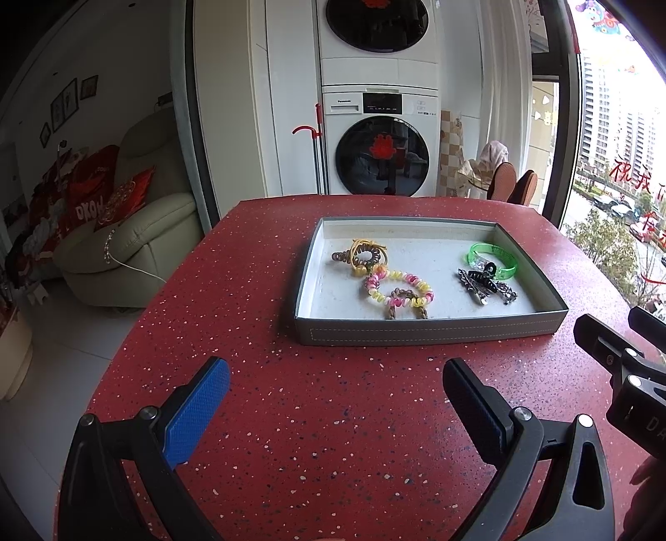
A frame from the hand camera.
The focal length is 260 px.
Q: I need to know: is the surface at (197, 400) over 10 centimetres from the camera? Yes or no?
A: No.
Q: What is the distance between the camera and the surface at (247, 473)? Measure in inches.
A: 5.5
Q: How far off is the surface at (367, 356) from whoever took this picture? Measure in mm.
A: 221
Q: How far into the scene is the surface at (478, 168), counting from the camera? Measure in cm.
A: 97.3
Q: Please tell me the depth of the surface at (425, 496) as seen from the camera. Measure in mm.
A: 120
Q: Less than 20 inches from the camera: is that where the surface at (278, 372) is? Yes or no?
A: Yes.
